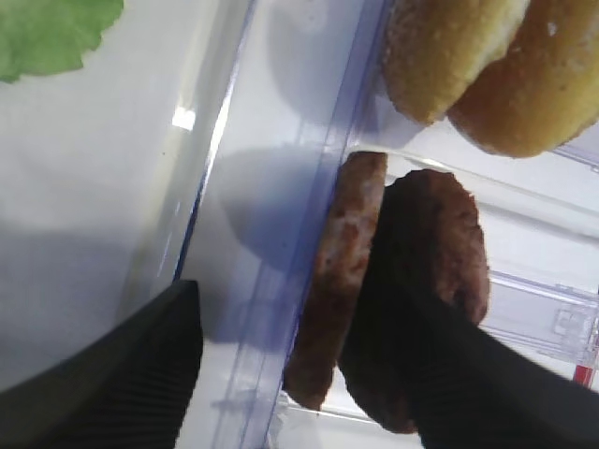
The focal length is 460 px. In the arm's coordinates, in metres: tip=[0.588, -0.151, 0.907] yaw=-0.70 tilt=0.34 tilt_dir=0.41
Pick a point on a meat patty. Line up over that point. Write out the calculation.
Meat patty: pixel (343, 250)
Going straight down, the gripper lands at: (300, 303)
Offset right in the image ≈ 0.011 m
Offset up in the image ≈ 0.015 m
Image right, in the arm's axes = (cos(yaw), sin(yaw)) = (cos(-0.70), sin(-0.70)) = (0.765, -0.644)
Image up, in the arm's axes = (-sin(yaw), cos(yaw)) = (0.644, 0.765)
Move = offset right · image right + offset up · image up = 0.011 · (0.765, -0.644) + 0.015 · (0.644, 0.765) = (0.018, 0.004) m
Goal = tip + move = (0.588, -0.151) + (0.018, 0.004) = (0.606, -0.147) m
Length of the move = √(0.018² + 0.004²) = 0.018 m
Lined up to begin with (within 0.02 m)? 0.018 < 0.02, so yes
